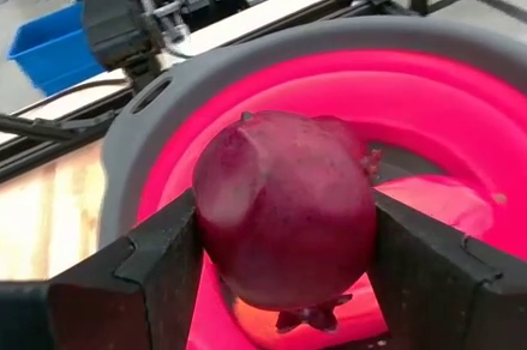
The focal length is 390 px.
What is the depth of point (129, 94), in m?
0.61
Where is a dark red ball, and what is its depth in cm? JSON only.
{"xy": [288, 212], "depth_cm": 7.9}
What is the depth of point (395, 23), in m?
0.21
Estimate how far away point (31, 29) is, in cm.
233.4
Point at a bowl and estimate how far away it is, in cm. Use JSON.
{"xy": [479, 158], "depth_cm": 18.7}
